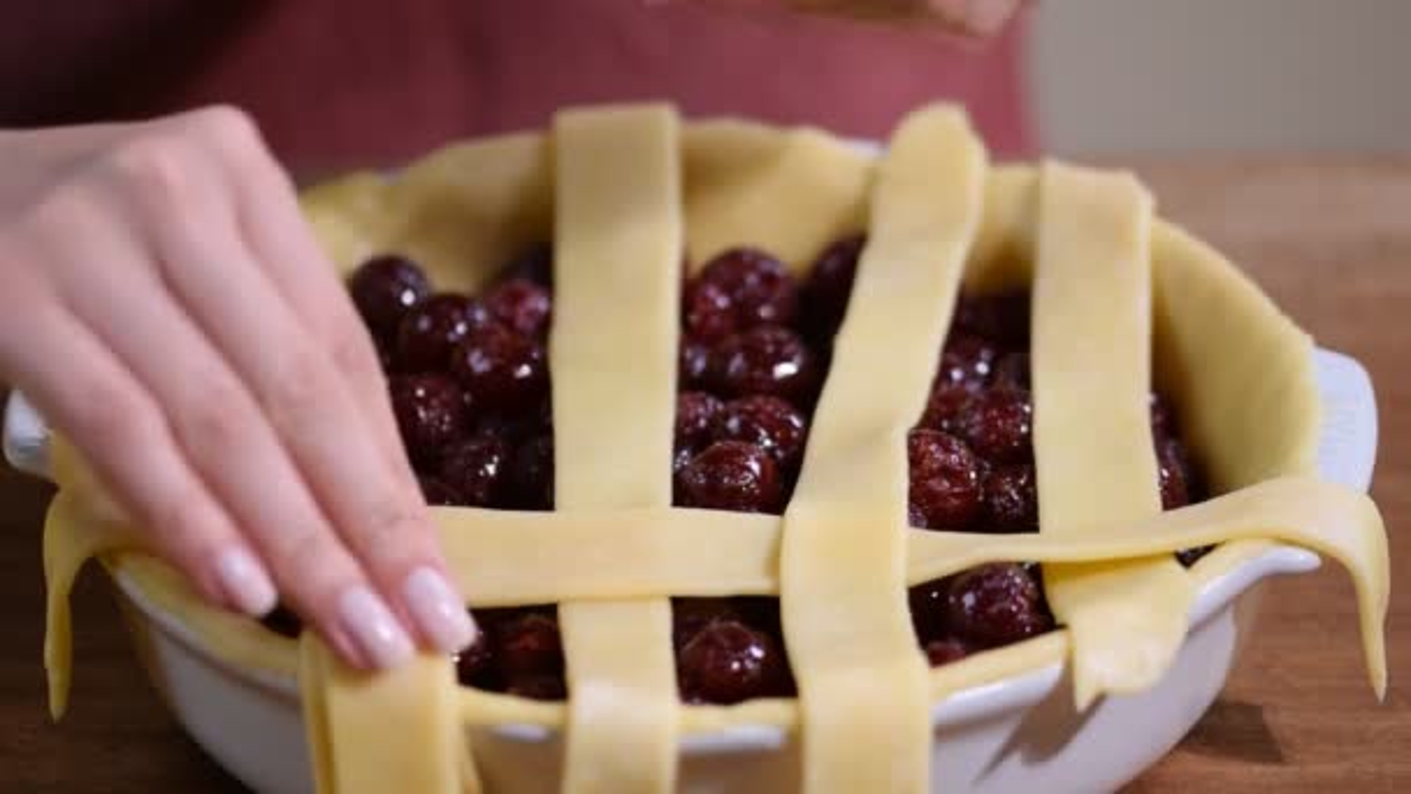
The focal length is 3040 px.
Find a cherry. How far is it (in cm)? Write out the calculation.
Position in the image: (729, 665)
Edge pixels: (678, 667), (787, 665)
Span in the image = √((787 - 678)² + (667 - 665)²) = 109 px
Real span ≈ 2.1 cm
Distance = focal length × real span / span in the image = 3040 × 2.1 / 109 = 58.6 cm
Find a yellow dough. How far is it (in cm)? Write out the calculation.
Position in the image: (1098, 423)
Edge pixels: (1075, 168), (1117, 693)
Span in the image = √((1117 - 1075)² + (693 - 168)²) = 527 px
Real span ≈ 11.5 cm
Distance = focal length × real span / span in the image = 3040 × 11.5 / 527 = 66.3 cm
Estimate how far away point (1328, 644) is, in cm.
69.6
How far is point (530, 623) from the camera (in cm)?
60.2
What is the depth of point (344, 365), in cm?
56.3
